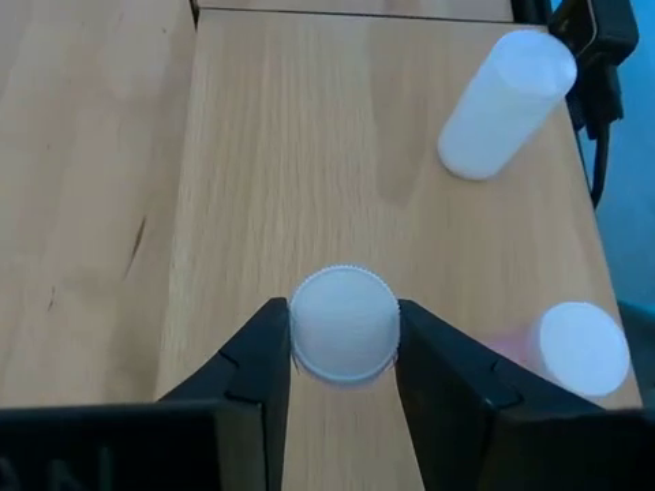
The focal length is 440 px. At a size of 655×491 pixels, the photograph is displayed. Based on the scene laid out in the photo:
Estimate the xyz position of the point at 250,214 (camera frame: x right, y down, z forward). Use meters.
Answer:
(-0.035, -0.014, 0.198)

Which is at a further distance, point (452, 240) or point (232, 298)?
point (452, 240)

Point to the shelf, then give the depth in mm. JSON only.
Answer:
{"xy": [272, 162], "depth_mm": 209}

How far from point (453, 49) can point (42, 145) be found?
0.792 feet

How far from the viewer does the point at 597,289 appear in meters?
0.203

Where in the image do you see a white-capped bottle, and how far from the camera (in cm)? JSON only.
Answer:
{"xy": [343, 323], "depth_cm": 10.1}

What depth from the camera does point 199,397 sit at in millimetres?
60

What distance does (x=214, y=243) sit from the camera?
0.627 feet

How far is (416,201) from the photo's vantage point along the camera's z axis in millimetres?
211

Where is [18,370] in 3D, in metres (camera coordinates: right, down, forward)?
(-0.151, 0.061, 0.205)

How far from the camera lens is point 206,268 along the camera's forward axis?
18.7 cm

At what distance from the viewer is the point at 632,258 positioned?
1247 mm

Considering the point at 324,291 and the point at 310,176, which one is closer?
the point at 324,291

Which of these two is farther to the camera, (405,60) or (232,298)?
(405,60)

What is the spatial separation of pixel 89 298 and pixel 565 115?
0.877ft

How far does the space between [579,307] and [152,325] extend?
18.7cm

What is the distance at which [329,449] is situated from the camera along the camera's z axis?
16.8 cm

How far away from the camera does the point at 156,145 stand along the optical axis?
25.8 cm

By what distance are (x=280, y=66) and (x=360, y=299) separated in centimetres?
16.9
